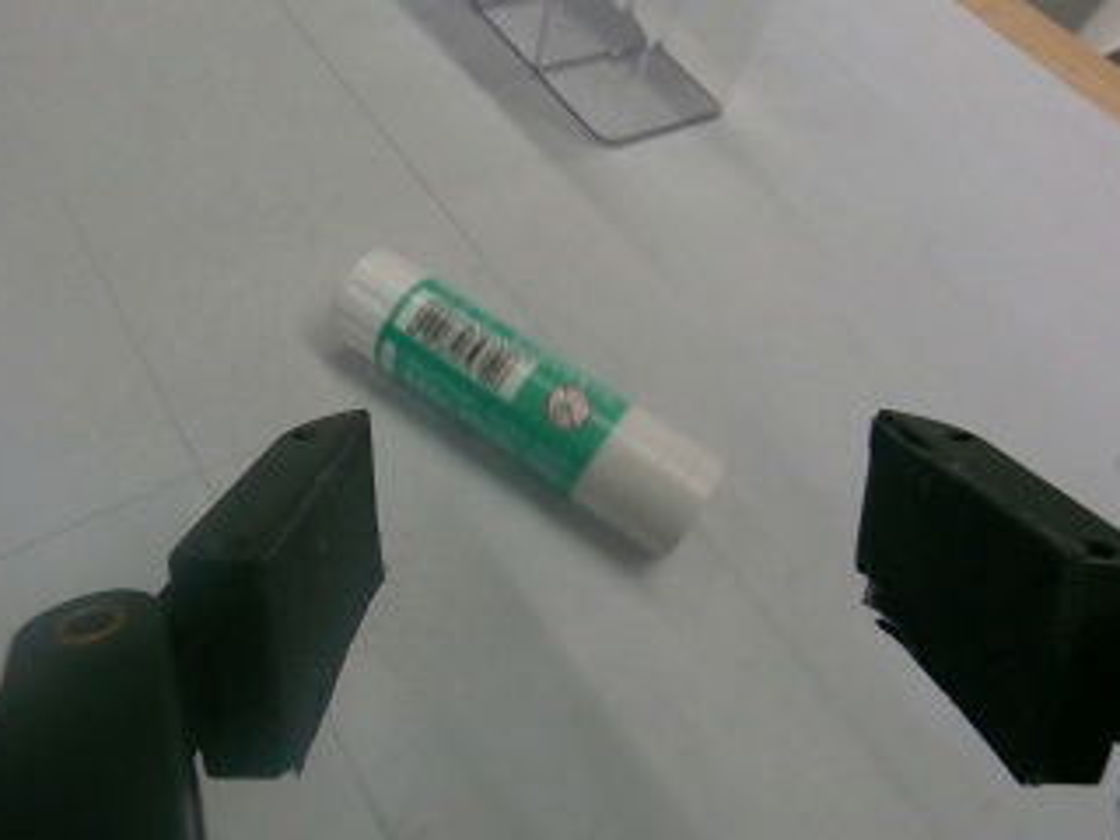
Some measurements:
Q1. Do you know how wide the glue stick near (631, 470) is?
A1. 2.4 centimeters

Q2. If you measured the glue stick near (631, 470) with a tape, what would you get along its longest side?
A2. 9.5 centimeters

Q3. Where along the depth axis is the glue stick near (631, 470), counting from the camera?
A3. 16.5 centimeters

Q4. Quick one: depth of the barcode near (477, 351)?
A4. 17.1 centimeters

